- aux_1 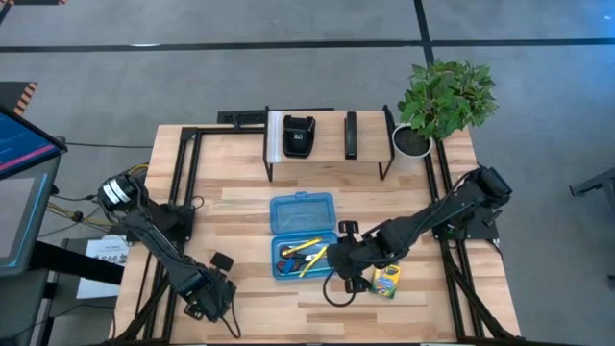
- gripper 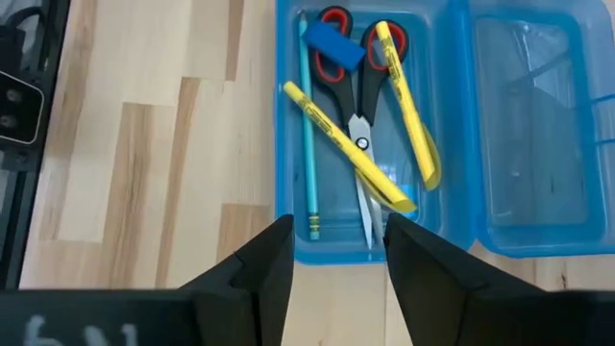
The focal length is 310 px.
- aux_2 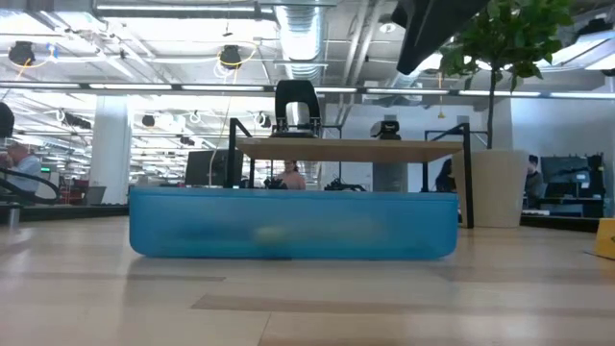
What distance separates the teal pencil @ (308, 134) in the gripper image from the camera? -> 0.245 meters
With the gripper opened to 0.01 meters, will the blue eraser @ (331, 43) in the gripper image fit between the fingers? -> No
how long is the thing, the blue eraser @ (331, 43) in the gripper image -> 0.050 meters
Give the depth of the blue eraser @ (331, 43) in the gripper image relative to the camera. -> 0.244 meters
